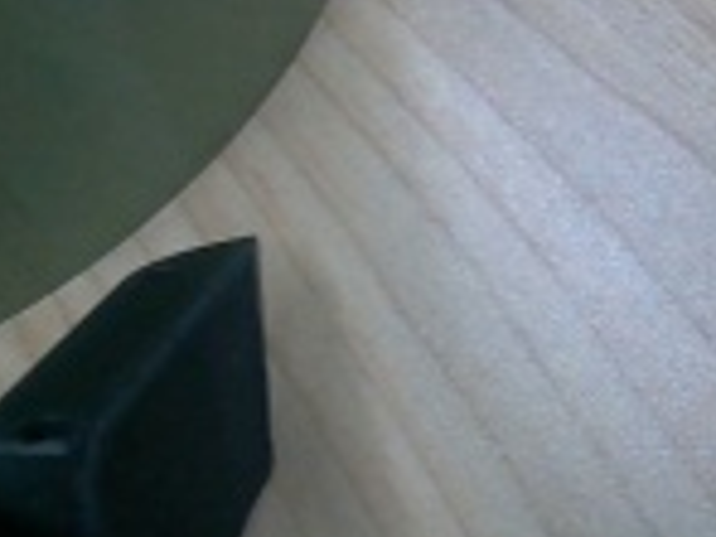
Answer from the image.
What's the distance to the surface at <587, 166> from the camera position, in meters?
0.118 meters from the camera.
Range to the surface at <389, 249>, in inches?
About 4.6 inches.
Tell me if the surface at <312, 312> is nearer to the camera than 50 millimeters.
nope
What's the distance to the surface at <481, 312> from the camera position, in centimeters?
I'd say 11.1 centimeters.
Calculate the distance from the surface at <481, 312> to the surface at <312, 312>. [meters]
roughly 0.018 meters
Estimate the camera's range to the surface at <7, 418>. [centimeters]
6.7 centimeters, roughly.
